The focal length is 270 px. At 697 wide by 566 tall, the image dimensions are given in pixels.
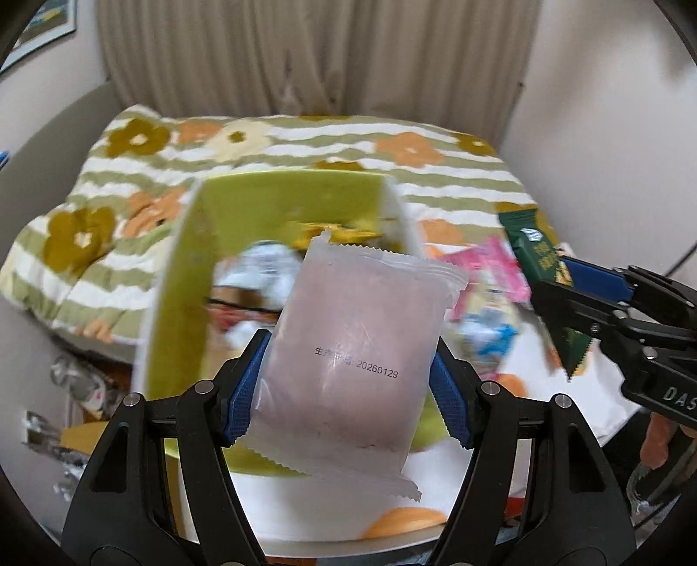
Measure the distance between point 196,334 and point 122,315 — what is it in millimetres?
412

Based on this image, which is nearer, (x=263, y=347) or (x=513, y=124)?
(x=263, y=347)

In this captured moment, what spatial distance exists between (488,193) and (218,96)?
1.352m

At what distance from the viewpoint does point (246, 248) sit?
373 mm

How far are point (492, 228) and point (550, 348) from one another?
1.666ft

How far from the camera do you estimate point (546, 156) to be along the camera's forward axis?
897 mm

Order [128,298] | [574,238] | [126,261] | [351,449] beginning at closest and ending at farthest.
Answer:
1. [351,449]
2. [128,298]
3. [126,261]
4. [574,238]

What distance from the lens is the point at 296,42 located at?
840 millimetres

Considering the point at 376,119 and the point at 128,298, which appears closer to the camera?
the point at 128,298

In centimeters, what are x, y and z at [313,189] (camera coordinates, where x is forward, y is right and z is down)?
(34.6, -4.6, -10.4)

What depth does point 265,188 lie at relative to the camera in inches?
12.93

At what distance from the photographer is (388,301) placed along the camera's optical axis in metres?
0.103

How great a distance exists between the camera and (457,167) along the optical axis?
3.143 feet

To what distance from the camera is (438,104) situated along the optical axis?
3.894 feet

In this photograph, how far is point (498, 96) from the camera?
1.041m

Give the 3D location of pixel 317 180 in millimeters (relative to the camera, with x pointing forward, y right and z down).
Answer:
(338, -41, -114)

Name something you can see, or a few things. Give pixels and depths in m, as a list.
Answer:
- green box [183, 270]: 0.244 m
- pale pink snack packet [354, 352]: 0.095 m

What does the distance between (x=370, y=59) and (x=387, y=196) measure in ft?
3.494
